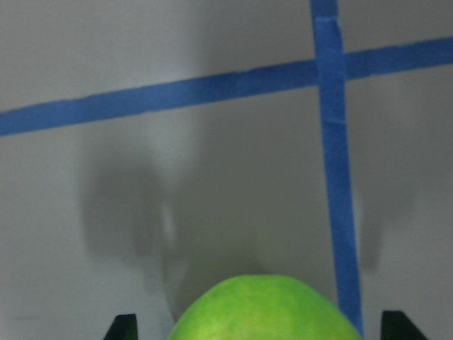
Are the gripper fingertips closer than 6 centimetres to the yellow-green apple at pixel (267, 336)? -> Yes
